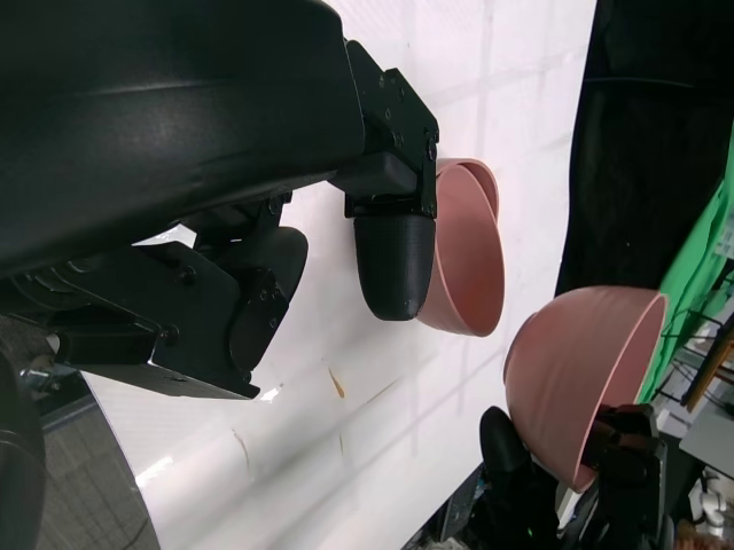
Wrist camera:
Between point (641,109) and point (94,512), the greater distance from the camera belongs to point (94,512).
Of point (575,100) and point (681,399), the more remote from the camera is point (681,399).
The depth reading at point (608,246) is 91.4 cm.
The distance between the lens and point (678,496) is 126.5 cm.
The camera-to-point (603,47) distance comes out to 75.9 cm.
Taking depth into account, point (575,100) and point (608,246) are 50.5 cm apart.
